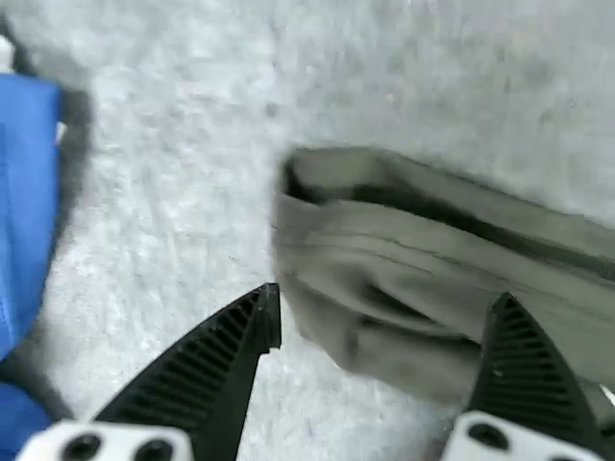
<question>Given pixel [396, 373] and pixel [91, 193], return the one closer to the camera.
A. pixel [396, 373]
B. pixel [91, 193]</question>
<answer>B. pixel [91, 193]</answer>
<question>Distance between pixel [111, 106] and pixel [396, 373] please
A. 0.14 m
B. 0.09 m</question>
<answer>A. 0.14 m</answer>
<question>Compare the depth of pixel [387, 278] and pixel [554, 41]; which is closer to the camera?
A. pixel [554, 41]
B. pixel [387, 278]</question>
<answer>A. pixel [554, 41]</answer>
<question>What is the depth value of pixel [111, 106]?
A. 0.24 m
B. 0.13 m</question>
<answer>B. 0.13 m</answer>
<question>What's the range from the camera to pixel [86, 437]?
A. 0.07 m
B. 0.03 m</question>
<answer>A. 0.07 m</answer>
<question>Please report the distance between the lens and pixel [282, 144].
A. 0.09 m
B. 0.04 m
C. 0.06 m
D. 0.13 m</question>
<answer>D. 0.13 m</answer>
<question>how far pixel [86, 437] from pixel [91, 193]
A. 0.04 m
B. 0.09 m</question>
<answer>B. 0.09 m</answer>
